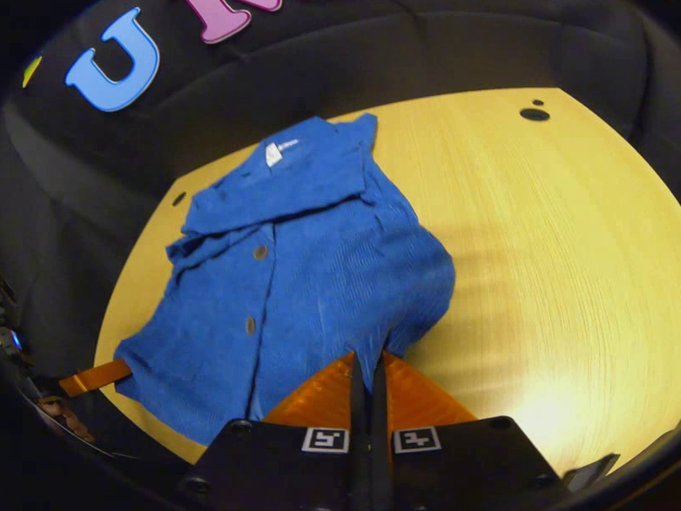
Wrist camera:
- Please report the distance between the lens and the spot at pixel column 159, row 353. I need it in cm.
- It's roughly 30.2 centimeters from the lens.
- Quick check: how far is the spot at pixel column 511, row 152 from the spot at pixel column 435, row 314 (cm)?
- My estimate is 28.7 centimeters.
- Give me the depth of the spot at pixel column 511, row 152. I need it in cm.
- 29.6 centimeters from the camera.
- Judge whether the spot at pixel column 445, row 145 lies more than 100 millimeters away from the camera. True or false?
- True.
